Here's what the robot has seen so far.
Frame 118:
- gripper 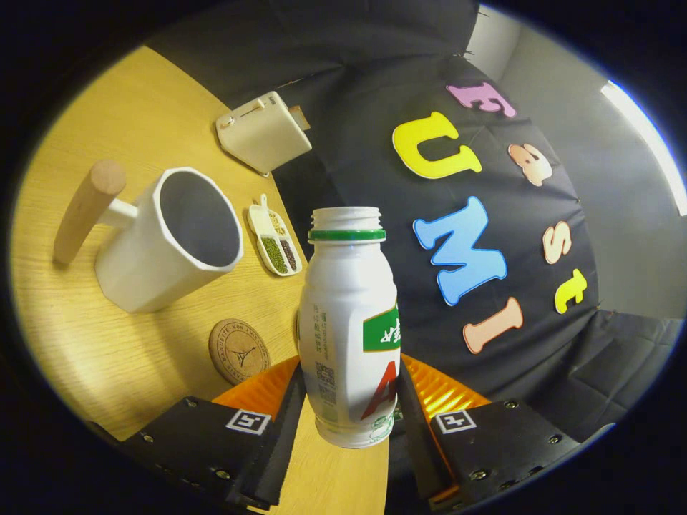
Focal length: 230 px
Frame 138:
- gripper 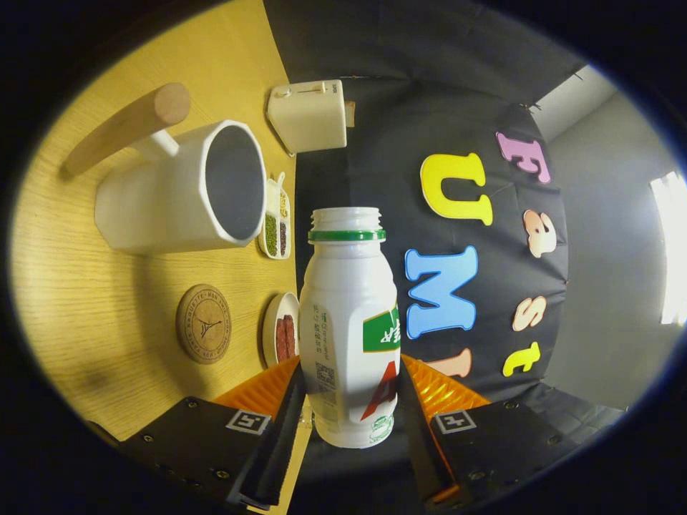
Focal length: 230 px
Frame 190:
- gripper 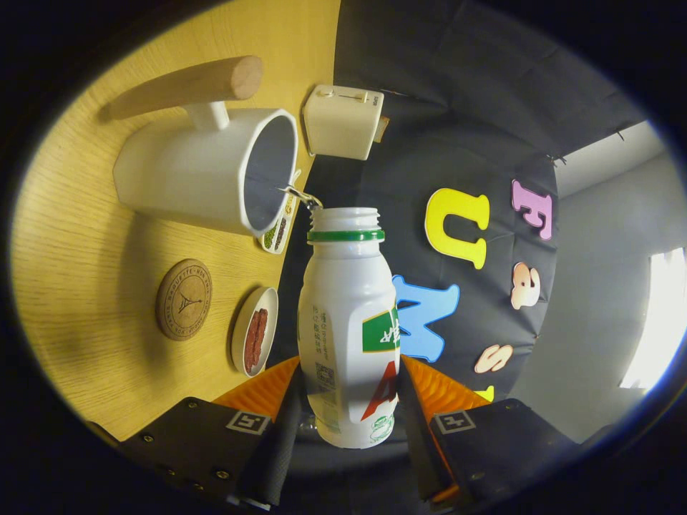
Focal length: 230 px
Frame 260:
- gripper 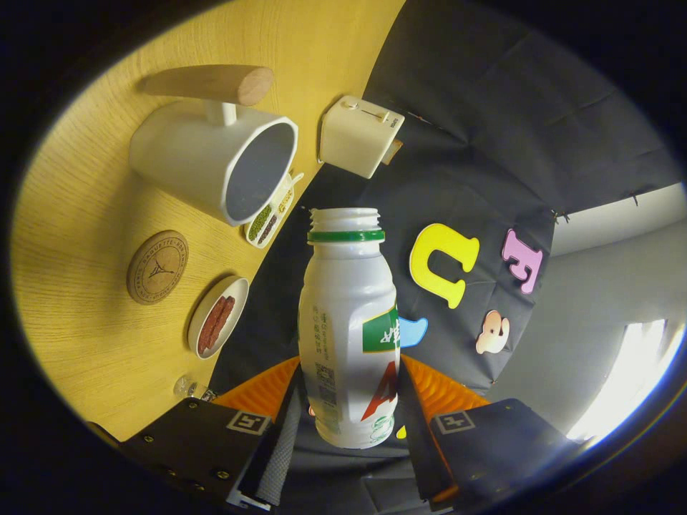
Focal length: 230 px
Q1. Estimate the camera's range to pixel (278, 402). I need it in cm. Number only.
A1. 8

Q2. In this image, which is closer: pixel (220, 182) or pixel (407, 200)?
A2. pixel (220, 182)

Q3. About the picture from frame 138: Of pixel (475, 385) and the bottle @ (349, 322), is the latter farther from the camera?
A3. no

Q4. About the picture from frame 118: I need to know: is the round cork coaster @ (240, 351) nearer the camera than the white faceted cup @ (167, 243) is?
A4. no

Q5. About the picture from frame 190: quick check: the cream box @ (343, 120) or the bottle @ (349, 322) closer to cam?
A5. bottle

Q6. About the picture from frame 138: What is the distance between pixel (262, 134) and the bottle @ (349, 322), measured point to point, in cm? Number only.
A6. 46

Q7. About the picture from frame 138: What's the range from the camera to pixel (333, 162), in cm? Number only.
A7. 77

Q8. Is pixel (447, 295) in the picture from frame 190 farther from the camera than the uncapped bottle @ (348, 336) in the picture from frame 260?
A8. yes

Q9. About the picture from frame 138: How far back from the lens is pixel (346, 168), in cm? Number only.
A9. 77

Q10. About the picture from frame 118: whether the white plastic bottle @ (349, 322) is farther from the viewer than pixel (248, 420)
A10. yes

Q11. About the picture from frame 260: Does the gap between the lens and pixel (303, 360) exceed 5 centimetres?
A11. yes

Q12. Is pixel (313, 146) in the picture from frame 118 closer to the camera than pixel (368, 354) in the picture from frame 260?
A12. no

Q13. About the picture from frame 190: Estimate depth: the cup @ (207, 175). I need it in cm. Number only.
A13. 8

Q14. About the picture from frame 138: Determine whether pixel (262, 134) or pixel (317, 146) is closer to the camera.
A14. pixel (262, 134)

